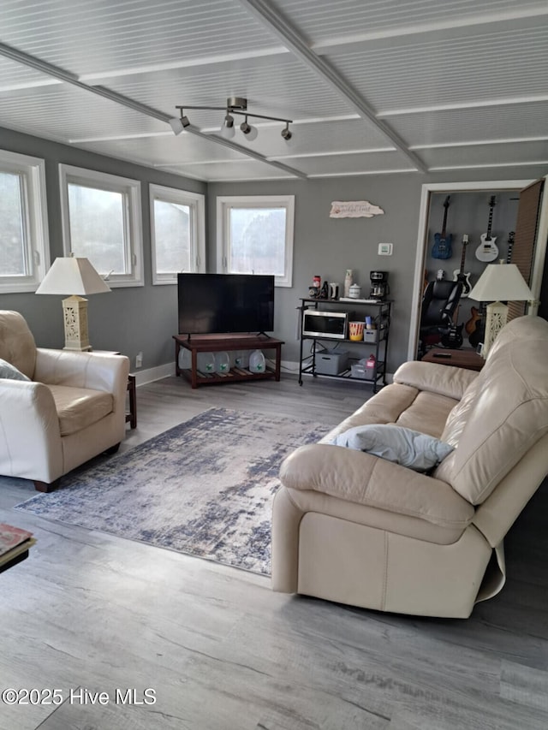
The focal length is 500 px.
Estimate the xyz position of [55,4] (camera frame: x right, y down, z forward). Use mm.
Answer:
(-845, -1392, 1934)

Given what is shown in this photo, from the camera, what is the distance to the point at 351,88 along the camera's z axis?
270 centimetres

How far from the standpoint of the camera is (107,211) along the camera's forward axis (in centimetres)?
488

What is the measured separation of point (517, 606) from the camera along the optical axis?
6.73 ft

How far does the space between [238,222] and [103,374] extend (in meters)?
3.44

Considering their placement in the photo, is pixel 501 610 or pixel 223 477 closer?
pixel 501 610

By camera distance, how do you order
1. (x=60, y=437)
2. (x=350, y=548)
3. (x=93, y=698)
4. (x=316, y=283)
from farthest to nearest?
(x=316, y=283) → (x=60, y=437) → (x=350, y=548) → (x=93, y=698)

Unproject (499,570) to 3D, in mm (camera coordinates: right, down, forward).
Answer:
(845, 769, 1875)

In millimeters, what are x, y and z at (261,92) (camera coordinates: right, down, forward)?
(-70, -1542, 2836)

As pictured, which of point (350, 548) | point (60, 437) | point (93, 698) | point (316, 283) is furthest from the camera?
point (316, 283)

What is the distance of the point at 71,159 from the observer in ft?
14.3

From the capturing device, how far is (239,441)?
150 inches

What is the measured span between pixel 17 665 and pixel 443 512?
1529 mm

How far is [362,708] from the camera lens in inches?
60.9

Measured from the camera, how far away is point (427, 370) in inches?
143

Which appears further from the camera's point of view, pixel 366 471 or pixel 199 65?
pixel 199 65

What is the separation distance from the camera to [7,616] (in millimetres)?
1909

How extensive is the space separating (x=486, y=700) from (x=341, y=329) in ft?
13.6

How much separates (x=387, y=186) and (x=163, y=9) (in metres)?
3.90

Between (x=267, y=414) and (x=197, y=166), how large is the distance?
271cm

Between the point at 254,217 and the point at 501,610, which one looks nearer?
the point at 501,610

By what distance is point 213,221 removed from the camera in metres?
6.32

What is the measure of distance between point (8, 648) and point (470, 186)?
16.9 ft
